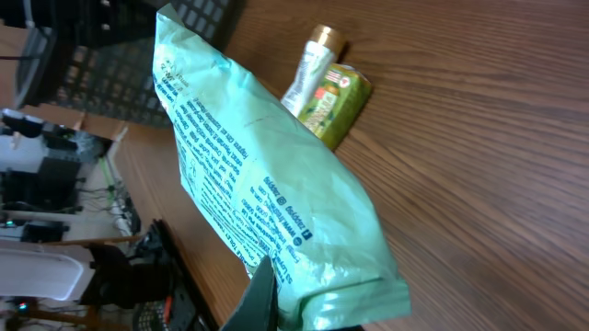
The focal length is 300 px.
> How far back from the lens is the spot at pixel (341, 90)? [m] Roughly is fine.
Roughly 0.37 metres
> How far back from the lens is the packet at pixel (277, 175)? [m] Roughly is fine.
Roughly 0.08 metres
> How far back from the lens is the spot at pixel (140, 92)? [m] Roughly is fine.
Roughly 0.56 metres
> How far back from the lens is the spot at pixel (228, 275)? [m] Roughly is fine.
Roughly 0.48 metres
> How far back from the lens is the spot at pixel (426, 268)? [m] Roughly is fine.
Roughly 0.30 metres
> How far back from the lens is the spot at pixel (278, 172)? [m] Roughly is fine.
Roughly 0.08 metres
